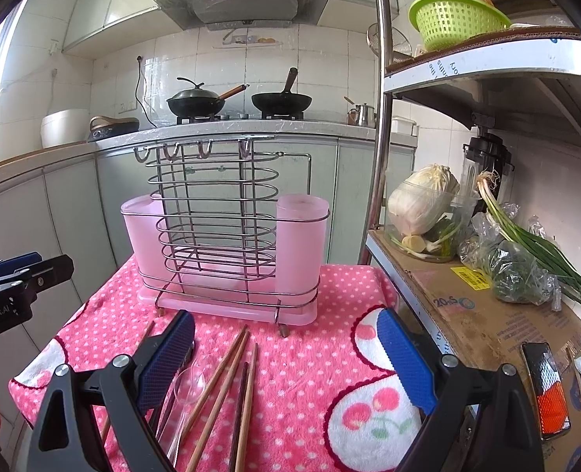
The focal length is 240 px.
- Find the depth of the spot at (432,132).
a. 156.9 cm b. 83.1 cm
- b.
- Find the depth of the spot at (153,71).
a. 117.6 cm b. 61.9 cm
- a.
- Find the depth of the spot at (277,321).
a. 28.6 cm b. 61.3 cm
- a.
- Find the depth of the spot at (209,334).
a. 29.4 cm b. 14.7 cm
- a.
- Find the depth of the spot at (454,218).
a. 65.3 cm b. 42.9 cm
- b.
